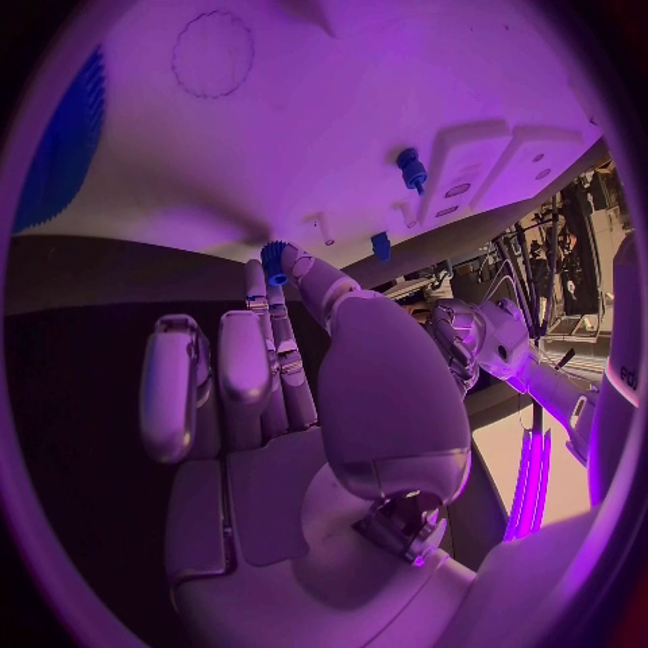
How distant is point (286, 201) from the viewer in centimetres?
10.1

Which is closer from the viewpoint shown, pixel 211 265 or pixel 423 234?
pixel 211 265

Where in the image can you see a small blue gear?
(276, 258)

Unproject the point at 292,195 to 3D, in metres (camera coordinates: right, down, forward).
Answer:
(-0.015, -0.061, 0.096)

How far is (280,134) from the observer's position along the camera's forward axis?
58mm

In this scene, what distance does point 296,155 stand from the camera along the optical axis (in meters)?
0.071

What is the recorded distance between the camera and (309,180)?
0.089 meters

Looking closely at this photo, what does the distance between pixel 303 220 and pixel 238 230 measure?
0.047 meters

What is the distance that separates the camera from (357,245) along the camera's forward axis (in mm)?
204

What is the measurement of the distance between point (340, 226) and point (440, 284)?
162.8cm

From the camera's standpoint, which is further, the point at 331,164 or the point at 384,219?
the point at 384,219

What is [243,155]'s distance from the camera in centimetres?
6.1

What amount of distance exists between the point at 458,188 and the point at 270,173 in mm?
145

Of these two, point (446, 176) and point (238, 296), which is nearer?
point (446, 176)

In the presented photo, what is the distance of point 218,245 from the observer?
0.113 meters

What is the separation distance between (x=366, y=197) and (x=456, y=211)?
0.121 meters

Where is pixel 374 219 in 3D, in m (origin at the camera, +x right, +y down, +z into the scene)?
(0.052, -0.078, 0.154)

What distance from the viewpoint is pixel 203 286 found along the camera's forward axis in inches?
7.19
